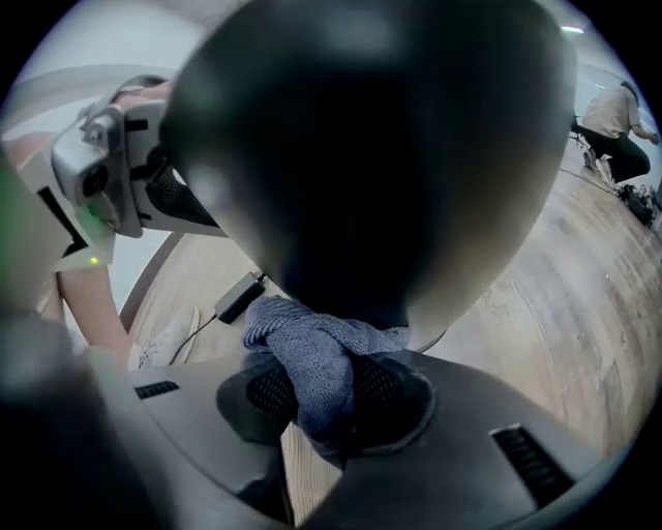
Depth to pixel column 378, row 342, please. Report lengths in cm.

About 7.7 cm from the camera.

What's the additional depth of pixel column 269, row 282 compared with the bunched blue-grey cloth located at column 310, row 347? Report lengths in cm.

26.7 cm more distance.

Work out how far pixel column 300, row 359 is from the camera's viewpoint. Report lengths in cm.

Somewhere near 6.4 cm.

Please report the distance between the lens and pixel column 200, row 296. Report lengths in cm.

Estimated at 38.1 cm.

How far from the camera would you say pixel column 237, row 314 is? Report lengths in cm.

Pixel column 237, row 314 sits about 29.3 cm away.

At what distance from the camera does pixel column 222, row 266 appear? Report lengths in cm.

43.5 cm, roughly.

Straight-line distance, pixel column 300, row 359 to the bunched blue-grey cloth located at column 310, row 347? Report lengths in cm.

roughly 0.8 cm

